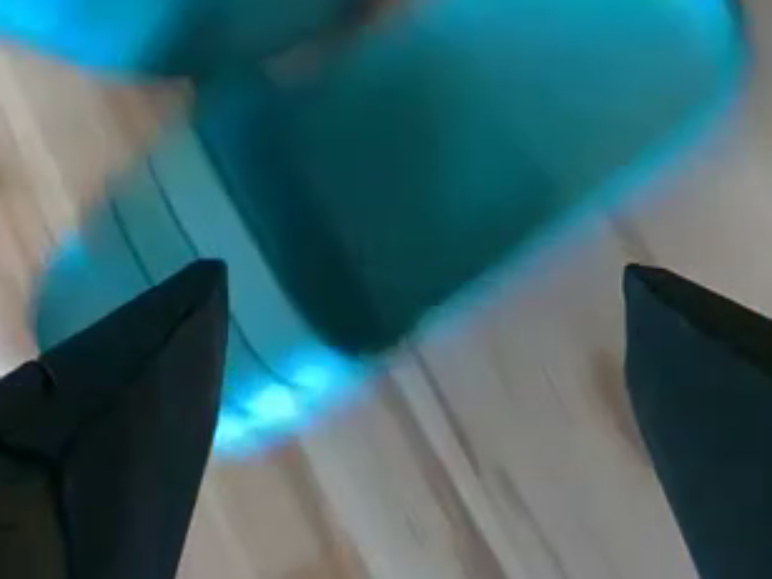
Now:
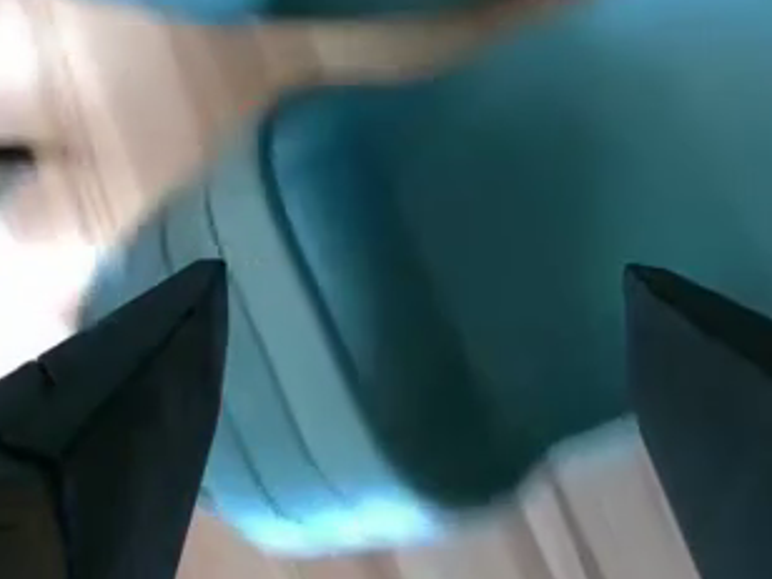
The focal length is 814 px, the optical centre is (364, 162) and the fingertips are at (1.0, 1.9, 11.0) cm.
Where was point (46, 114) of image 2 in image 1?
out of view
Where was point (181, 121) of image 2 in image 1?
[113, 149]
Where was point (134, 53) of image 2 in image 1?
[60, 88]
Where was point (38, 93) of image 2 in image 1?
out of view
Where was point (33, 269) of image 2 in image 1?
out of view
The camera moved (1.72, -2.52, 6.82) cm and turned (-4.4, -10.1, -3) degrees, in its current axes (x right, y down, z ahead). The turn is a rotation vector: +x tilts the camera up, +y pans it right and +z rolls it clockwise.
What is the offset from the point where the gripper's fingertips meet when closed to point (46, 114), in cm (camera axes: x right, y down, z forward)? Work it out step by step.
In image 1: out of view, so can't triangulate
Depth by eye ~ 30.9 cm
Right of the camera = (x - centre x) * depth / focal length = (46 - 364) * 30.9 / 814 = -12.1 cm
Down from the camera = (y - centre y) * depth / focal length = (114 - 162) * 30.9 / 814 = -1.8 cm
Offset = (right, down, depth) - fingertips = (-12.1, -1.8, 30.9) - (1.0, 1.9, 11.0) = (-13.1, -3.7, 19.9) cm
Would the fingertips close on that exact spot? no
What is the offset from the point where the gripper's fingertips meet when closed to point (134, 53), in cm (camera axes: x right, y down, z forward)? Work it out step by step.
In image 1: (60, 88)
Lens distortion: small
Without the rotation = (60, 88) rotated by (4.4, 10.1, 3) degrees = (218, 18)
Disparity in x = 218 - 134 = 84 px
Pixels from centre = 218 - 364 = -146 px
Depth = (focal length * move right - pixels from centre * move ahead) / disparity = (814 * 1.72 - (-146) * 6.82) / 84 = (1400.08 - (-995.72)) / 84 = 2395.8 / 84 = 28.5 cm
Right of the camera = (x - centre x) * depth / focal length = (134 - 364) * 28.5 / 814 = -8.1 cm
Down from the camera = (y - centre y) * depth / focal length = (53 - 162) * 28.5 / 814 = -3.8 cm
Offset = (right, down, depth) - fingertips = (-8.1, -3.8, 28.5) - (1.0, 1.9, 11.0) = (-9.1, -5.7, 17.5) cm
Would the fingertips close on that exact spot? no
